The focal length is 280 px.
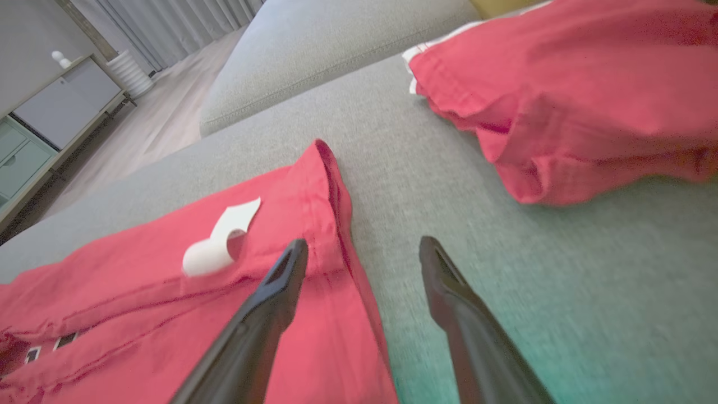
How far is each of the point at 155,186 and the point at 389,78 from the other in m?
0.26

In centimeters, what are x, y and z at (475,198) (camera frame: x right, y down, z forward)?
(5.9, -1.3, 14.1)

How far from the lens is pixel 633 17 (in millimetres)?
130

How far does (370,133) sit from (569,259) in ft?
0.47

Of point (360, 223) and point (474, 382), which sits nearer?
point (474, 382)

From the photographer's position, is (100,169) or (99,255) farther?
(100,169)

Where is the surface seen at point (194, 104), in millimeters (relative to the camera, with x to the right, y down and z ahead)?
(-1072, -780, 1767)

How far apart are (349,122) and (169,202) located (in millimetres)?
173

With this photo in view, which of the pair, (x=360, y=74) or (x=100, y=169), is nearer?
(x=360, y=74)

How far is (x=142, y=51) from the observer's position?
2970 millimetres

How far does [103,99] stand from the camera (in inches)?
83.39

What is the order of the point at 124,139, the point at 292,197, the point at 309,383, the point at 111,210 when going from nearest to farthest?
the point at 309,383, the point at 292,197, the point at 111,210, the point at 124,139

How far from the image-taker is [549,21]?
14.8 cm

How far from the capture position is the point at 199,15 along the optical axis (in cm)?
280.7

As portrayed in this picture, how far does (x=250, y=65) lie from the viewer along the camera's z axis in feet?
1.69

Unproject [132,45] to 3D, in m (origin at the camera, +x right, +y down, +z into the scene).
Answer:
(-2.495, -1.964, 2.908)

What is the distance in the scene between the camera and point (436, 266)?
9.0cm

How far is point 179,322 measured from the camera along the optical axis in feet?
0.48

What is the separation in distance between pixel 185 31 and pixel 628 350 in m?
4.04

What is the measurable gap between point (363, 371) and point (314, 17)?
2.131ft

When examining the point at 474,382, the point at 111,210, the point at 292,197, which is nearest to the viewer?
the point at 474,382

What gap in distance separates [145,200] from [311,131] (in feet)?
0.59

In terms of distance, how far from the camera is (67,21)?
2.20 metres
